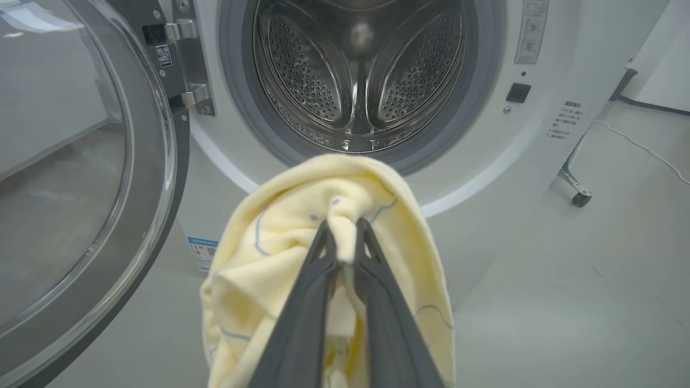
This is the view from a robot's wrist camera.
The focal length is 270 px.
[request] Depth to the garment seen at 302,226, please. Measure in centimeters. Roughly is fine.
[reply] around 11 cm
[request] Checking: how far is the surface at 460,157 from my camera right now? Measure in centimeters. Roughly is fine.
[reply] around 36 cm
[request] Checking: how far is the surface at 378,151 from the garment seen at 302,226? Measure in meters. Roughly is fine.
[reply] around 0.30 m
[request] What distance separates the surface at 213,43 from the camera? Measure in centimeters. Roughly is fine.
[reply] around 30 cm
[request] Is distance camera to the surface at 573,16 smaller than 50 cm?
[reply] yes
